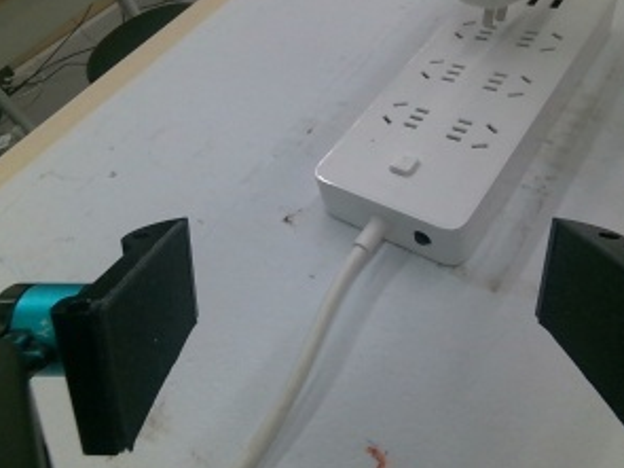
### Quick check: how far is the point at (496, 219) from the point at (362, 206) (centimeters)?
7 cm

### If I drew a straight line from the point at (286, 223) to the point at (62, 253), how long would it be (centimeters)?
15 cm

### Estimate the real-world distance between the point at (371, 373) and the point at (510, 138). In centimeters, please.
13 cm

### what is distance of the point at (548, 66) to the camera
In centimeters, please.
25 cm

